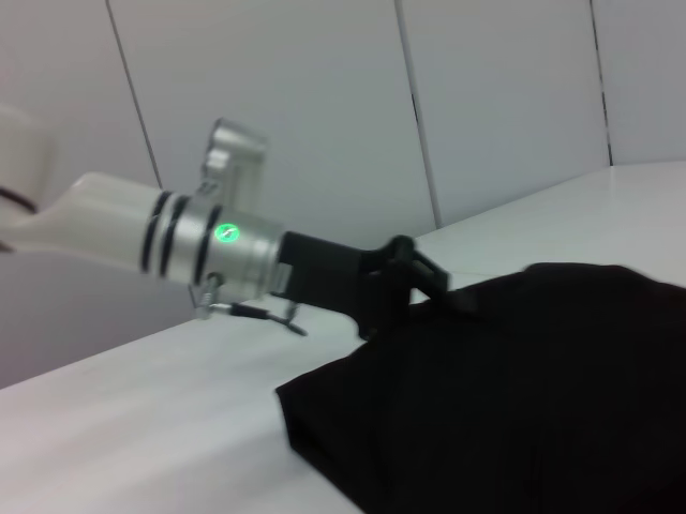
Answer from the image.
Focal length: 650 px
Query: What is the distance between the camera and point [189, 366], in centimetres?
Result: 62.0 cm.
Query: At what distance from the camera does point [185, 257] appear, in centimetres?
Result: 41.6 cm.
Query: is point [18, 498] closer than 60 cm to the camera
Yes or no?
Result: Yes.
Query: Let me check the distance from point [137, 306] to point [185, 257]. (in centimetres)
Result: 54.6 cm.
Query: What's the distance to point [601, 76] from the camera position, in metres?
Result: 1.160 m.
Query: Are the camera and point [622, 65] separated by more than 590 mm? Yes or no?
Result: Yes.
